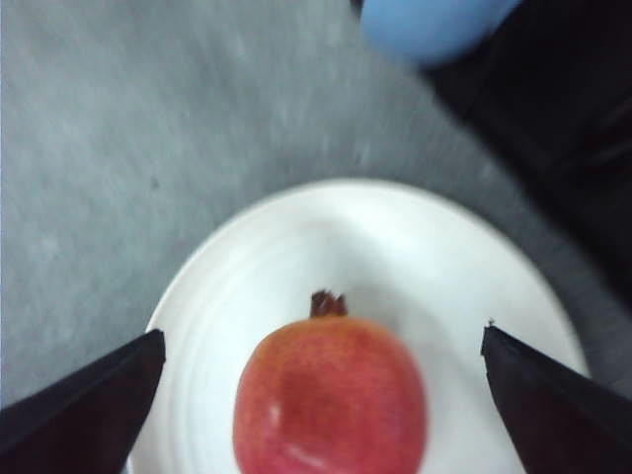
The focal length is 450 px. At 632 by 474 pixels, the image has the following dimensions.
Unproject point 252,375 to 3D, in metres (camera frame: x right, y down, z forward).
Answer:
(-0.025, 0.049, 0.157)

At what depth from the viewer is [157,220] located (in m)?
0.253

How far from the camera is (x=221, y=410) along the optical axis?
0.222m

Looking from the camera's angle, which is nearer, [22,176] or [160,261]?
[160,261]

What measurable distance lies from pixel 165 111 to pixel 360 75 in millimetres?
117

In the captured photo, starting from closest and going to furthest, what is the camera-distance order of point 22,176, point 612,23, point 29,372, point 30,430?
1. point 30,430
2. point 612,23
3. point 29,372
4. point 22,176

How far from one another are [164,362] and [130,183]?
17.7 centimetres

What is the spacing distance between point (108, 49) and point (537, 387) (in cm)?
30.3

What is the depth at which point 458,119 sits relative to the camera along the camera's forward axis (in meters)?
0.232

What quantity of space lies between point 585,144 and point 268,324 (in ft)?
0.552

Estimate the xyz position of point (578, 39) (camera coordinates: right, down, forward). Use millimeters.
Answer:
(115, -89, 203)

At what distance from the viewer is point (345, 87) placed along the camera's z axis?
248mm

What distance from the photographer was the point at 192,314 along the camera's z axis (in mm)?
232

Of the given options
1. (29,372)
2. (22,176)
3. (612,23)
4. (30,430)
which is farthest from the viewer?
(22,176)

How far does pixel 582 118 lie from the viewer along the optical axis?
0.197 meters

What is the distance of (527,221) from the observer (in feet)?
0.706

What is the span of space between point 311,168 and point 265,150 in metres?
0.029

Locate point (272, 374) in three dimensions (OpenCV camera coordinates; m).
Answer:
(-0.018, 0.047, 0.151)

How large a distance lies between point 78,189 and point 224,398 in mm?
152

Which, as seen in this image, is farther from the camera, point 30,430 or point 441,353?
point 441,353

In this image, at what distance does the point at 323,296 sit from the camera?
0.719ft

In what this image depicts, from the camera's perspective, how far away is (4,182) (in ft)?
0.909

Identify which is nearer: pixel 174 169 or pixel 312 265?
pixel 312 265
